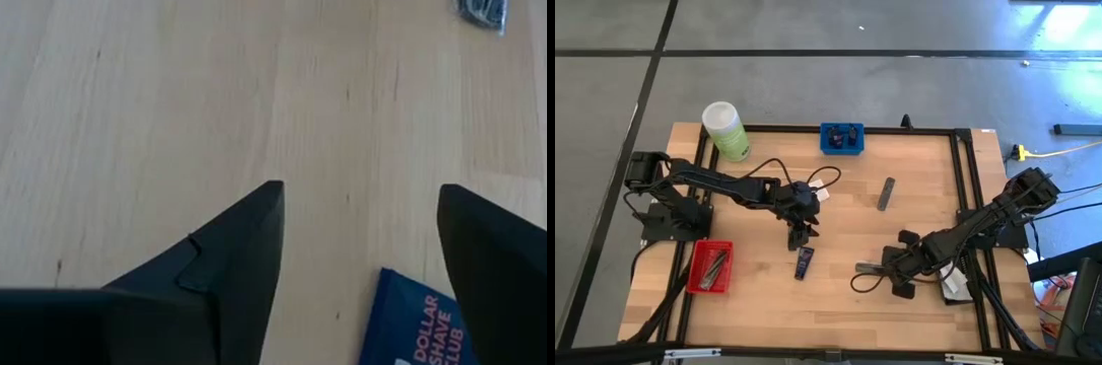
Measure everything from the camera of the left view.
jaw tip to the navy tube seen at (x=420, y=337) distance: 9.6cm
